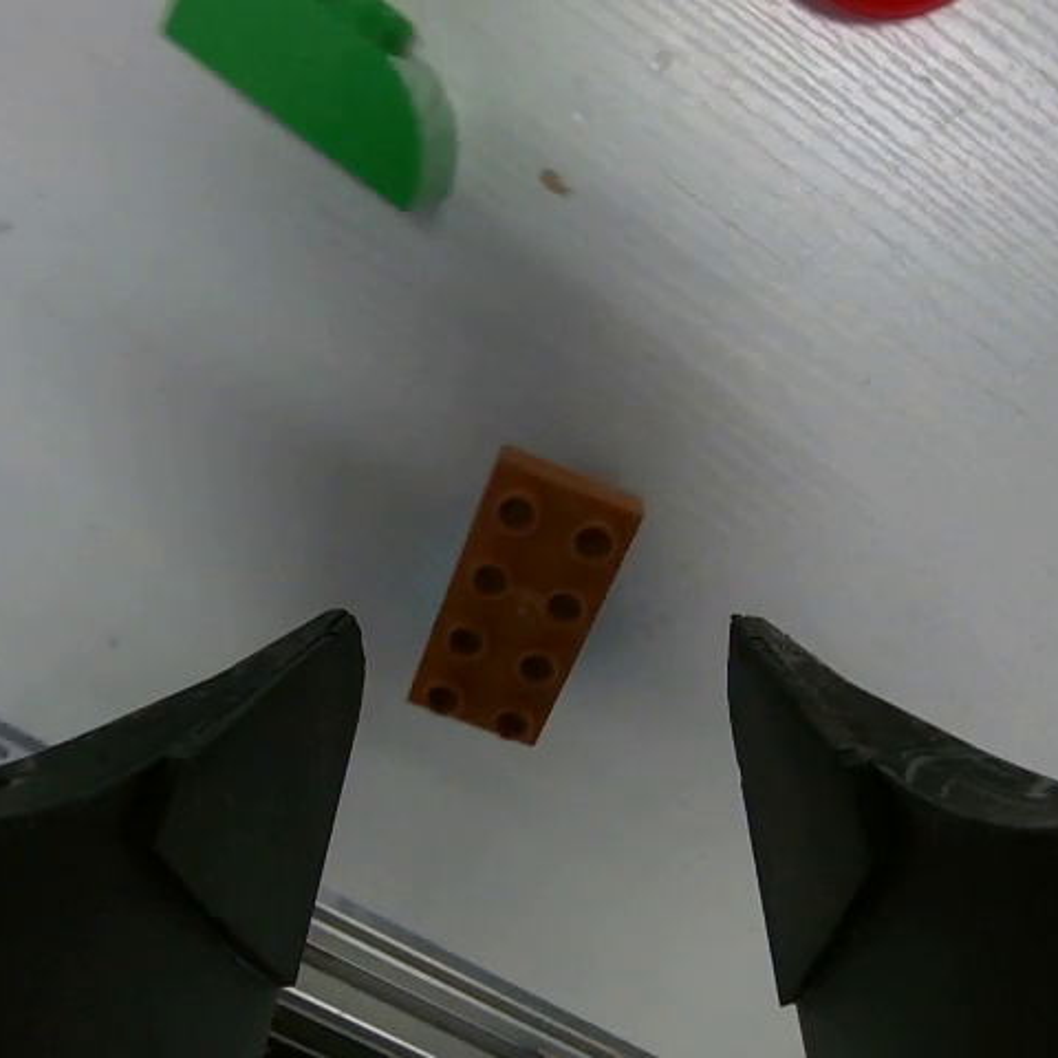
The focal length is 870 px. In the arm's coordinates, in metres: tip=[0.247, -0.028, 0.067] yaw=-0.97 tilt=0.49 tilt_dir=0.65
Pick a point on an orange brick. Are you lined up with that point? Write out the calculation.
Orange brick: at (552, 530)
Spot straight below the gripper: (551, 564)
Gap right in the picture ≈ 0.001 m
Gap up in the picture ≈ 0.008 m
Picture right, in the arm's axes = (cos(yaw), sin(yaw)) = (cos(-0.97), sin(-0.97)) = (0.565, -0.825)
Picture up, in the arm's axes = (-sin(yaw), cos(yaw)) = (0.825, 0.565)
Move = gap right × picture right + gap up × picture up = 0.001 × (0.565, -0.825) + 0.008 × (0.825, 0.565) = (0.007, 0.004) m
New position = tip + move = (0.247, -0.028) + (0.007, 0.004) = (0.254, -0.024) m
Length of the move = √(0.007² + 0.004²) = 0.008 m
Lined up (within 0.02 m)? 0.008 < 0.02, so yes
